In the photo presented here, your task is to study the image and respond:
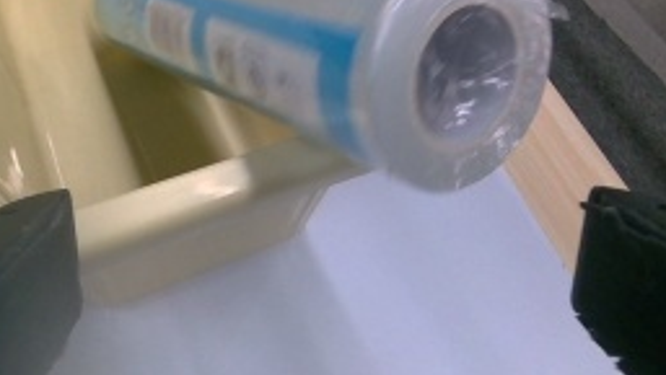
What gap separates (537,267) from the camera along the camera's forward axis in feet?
1.223

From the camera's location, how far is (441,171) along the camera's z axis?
0.147 metres

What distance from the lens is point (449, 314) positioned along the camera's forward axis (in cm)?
34.6

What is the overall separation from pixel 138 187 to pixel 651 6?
1.615m

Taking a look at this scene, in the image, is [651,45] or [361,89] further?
[651,45]

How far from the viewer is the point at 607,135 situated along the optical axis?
53.98 inches

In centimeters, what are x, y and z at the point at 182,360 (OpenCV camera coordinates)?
(-8.2, 9.5, 30.1)

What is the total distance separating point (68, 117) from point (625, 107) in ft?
4.537

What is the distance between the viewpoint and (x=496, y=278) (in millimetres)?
363

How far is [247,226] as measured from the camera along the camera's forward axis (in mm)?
267

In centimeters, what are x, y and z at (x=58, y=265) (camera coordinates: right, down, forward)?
(-4.1, 1.2, 8.0)

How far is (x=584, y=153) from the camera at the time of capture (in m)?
0.452

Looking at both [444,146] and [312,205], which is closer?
[444,146]

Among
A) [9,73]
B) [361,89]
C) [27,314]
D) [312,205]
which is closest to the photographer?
[27,314]

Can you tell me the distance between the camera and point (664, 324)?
80 millimetres

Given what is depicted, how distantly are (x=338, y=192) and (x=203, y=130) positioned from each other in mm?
97

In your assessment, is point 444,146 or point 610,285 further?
point 444,146

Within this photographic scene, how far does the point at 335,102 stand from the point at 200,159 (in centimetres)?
22.5

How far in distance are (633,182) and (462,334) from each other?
3.786ft

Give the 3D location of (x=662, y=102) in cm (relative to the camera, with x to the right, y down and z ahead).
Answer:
(79.1, -20.8, 144.2)

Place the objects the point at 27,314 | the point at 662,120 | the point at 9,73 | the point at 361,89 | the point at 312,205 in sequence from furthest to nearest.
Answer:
the point at 662,120, the point at 9,73, the point at 312,205, the point at 361,89, the point at 27,314

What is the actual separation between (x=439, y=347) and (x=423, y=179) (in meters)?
0.215

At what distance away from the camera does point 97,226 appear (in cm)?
16.8
